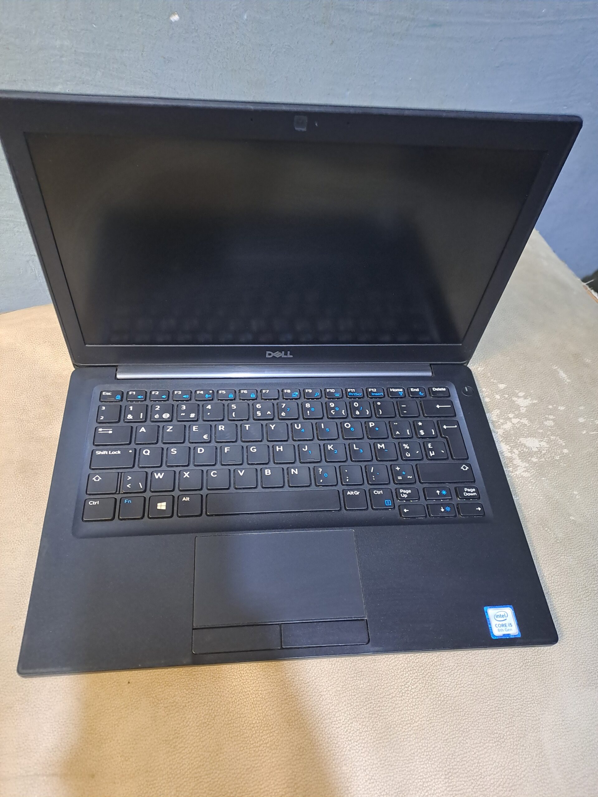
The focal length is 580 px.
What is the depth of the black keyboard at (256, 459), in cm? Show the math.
Edges: (82, 459), (472, 446)
Physical span: about 27.1 cm
Apparent span = sqrt((472 - 82)^2 + (459 - 446)^2) = 390 px
Distance from the camera = focal length * physical span / apparent span = 580 * 27.1 / 390 = 40.3 cm
